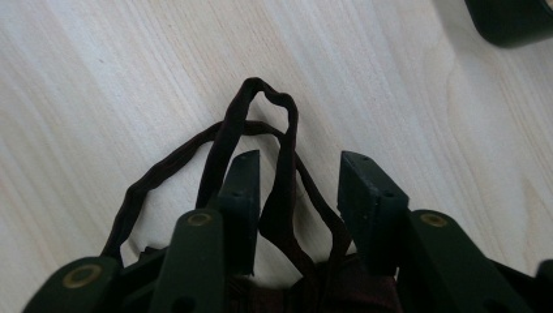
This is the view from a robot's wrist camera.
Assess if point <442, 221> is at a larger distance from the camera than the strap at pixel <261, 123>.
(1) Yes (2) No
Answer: (2)
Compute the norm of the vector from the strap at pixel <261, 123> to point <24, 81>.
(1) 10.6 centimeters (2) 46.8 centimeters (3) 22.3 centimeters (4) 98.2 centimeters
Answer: (1)
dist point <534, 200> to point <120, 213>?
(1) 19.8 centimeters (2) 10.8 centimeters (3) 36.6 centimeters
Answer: (1)
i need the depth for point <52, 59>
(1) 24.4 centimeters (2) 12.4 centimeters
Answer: (2)
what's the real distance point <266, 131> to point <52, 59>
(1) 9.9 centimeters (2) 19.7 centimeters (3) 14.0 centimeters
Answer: (1)
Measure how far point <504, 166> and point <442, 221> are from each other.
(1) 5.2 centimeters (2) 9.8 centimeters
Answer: (2)
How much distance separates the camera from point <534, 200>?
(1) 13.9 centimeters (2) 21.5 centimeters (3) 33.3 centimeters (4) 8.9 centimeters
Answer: (1)
